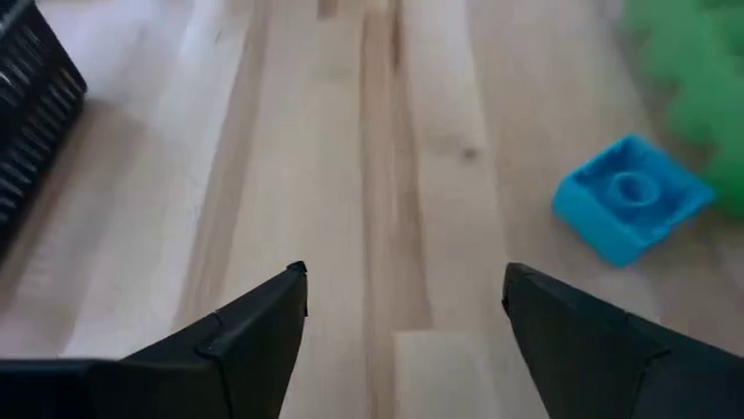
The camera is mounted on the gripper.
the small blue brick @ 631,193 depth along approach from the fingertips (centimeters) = 2.2
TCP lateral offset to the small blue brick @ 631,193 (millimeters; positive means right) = 75
